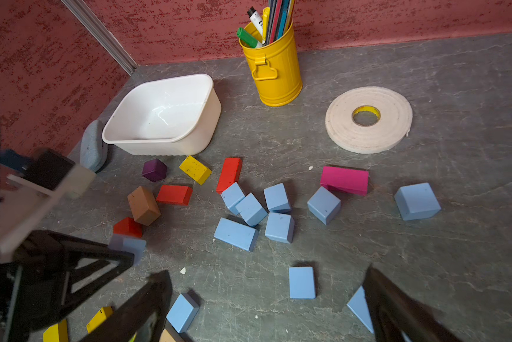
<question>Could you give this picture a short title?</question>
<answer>Colorful blocks on a gray surface</answer>
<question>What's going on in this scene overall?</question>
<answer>Colorful blocks are scattered across a gray surface, with dark gripper parts showing at the edges of the view. Behind the blocks are a white tub, a container of pens and a roll of tape, with a reddish wall at the back.</answer>
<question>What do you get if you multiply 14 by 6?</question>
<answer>84</answer>
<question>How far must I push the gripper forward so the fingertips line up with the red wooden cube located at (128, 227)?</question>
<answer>18.7 cm.</answer>
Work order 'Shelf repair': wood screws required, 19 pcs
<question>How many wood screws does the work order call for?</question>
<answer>19 pcs</answer>
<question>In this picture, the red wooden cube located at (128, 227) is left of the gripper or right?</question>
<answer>Left.</answer>
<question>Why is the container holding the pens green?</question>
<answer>The container holding the pens is actually yellow.</answer>
